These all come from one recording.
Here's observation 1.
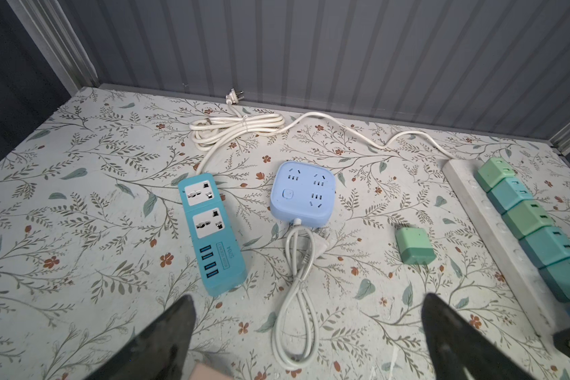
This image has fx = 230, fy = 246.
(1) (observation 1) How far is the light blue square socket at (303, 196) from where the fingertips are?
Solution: ~258 mm.
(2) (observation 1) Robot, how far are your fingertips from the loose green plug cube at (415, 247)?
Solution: ~283 mm.
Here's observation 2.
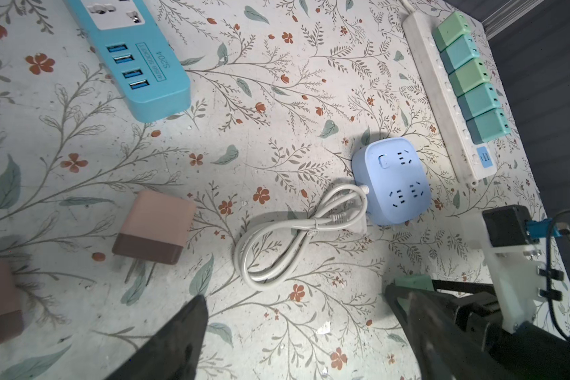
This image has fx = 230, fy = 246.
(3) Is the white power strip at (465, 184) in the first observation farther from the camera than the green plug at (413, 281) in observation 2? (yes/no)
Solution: Yes.
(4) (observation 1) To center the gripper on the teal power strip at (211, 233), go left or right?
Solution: Left.
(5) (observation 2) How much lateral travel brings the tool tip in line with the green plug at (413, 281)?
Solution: 125 mm to the right.
